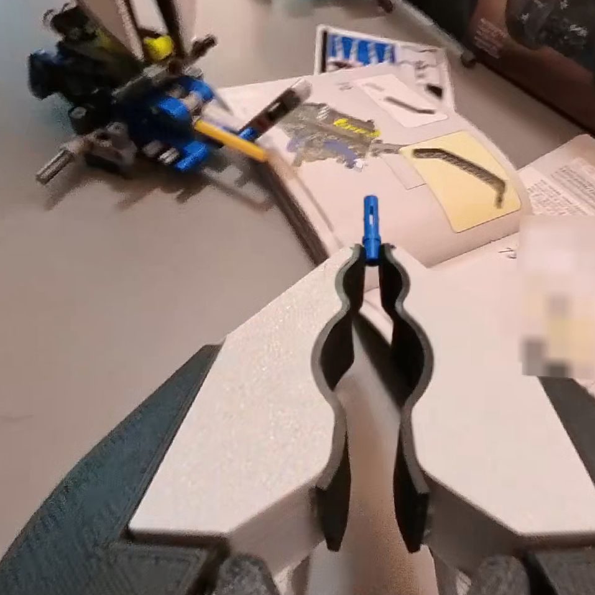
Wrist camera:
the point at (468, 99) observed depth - 28 centimeters
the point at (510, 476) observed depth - 7 centimeters
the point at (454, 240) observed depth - 21 centimeters
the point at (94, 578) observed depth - 6 centimeters
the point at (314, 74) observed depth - 27 centimeters
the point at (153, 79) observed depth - 20 centimeters
